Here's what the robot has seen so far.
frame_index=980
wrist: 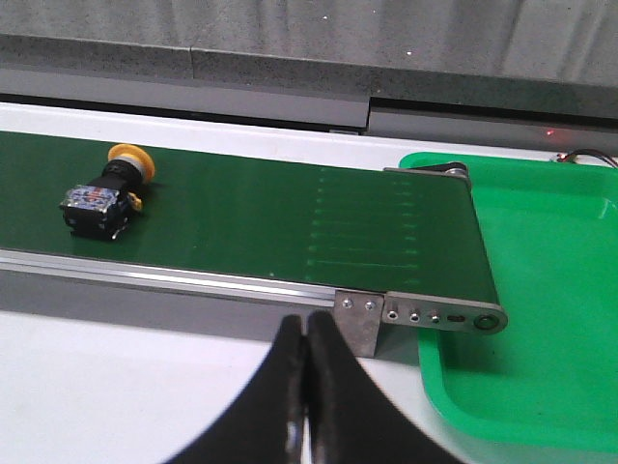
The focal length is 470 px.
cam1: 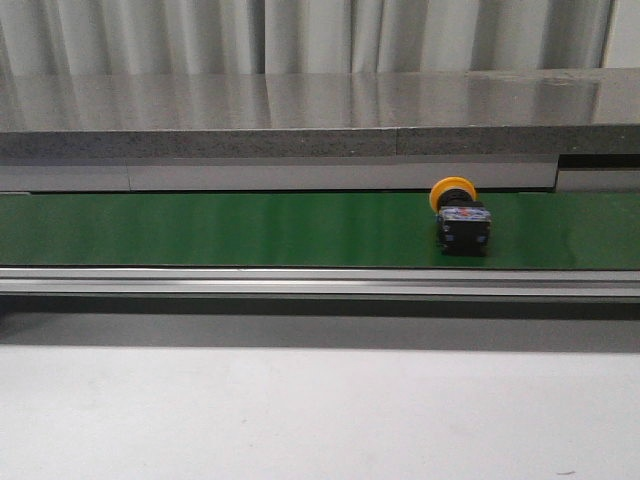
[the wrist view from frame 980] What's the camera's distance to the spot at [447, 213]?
394 mm
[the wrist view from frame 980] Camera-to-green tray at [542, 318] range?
400 mm
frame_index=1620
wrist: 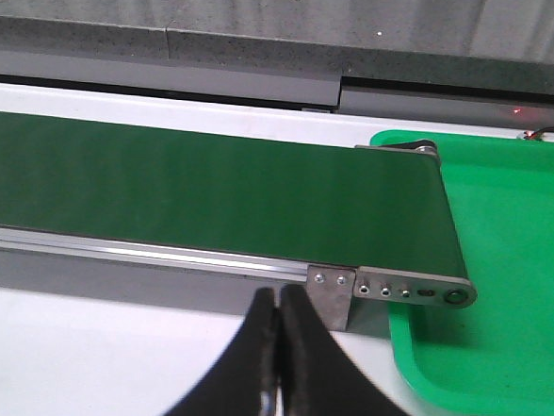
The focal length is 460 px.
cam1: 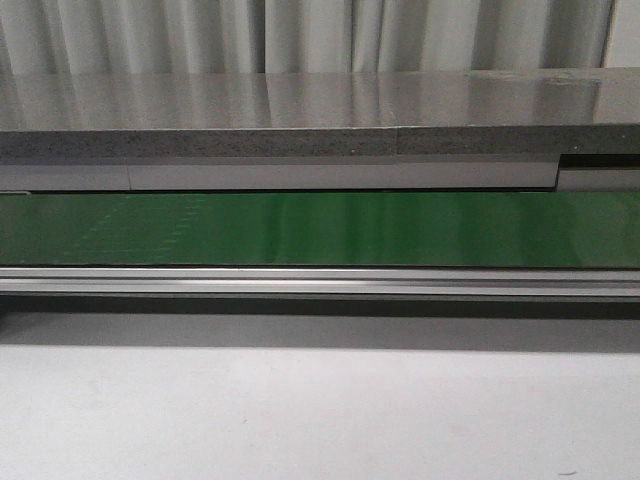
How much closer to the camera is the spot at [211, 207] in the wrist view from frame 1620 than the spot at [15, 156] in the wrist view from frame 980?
64 mm
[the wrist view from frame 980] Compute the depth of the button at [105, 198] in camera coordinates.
344 mm
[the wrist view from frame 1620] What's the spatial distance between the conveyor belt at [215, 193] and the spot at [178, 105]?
288 mm
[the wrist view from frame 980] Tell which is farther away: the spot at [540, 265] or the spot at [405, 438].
The spot at [540, 265]
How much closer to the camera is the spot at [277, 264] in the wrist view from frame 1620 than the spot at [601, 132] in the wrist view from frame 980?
266 mm
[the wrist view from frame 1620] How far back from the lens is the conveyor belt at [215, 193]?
379 mm
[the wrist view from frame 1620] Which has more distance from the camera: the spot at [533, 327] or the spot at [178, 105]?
The spot at [178, 105]
